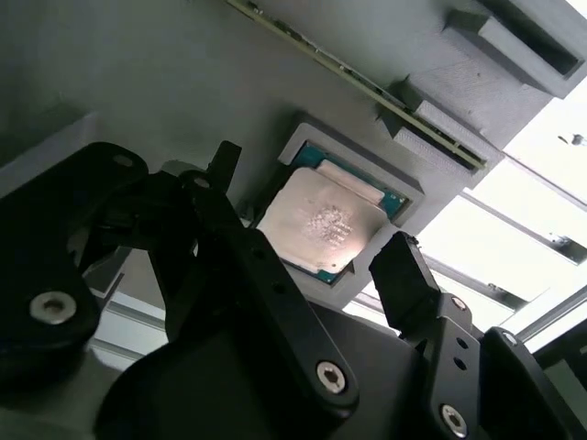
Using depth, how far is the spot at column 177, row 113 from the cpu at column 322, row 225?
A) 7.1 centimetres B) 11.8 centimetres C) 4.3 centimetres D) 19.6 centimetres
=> A
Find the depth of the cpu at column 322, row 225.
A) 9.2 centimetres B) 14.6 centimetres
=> B
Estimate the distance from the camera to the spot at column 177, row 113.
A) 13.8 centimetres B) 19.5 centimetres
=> A
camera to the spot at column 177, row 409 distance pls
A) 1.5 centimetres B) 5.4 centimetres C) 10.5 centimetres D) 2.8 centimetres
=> B
